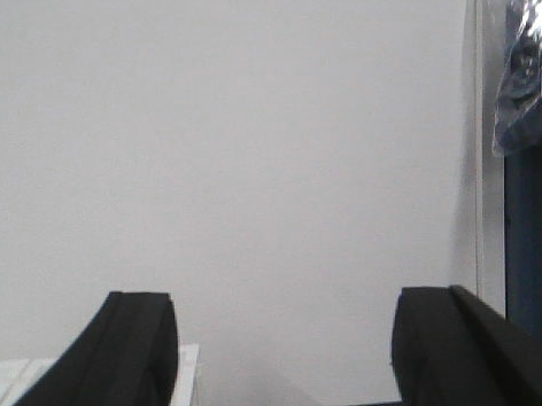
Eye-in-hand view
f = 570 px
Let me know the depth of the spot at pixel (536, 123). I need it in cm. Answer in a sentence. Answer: Measured from the camera, the spot at pixel (536, 123) is 47.6 centimetres away.
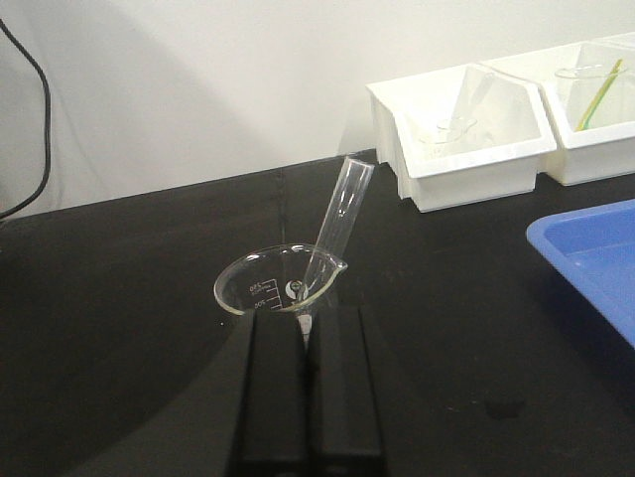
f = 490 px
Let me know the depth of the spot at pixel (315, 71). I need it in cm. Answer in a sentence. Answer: Measured from the camera, the spot at pixel (315, 71) is 73.9 centimetres away.
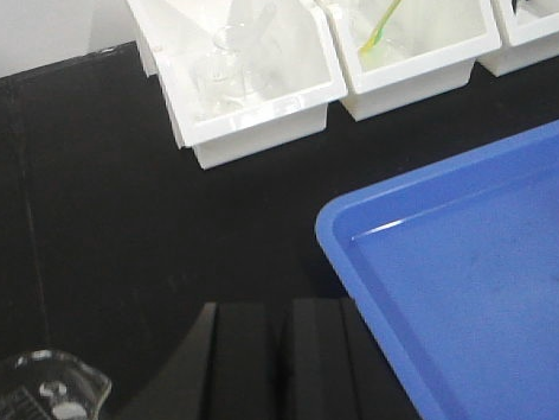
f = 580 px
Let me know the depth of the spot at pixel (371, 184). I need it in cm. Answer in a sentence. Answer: Measured from the camera, the spot at pixel (371, 184) is 51.7 centimetres away.
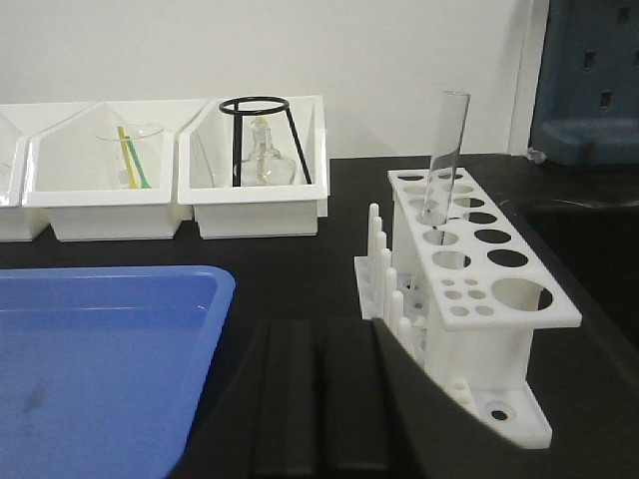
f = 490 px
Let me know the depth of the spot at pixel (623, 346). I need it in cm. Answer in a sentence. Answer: Measured from the camera, the spot at pixel (623, 346) is 36.9 centimetres away.
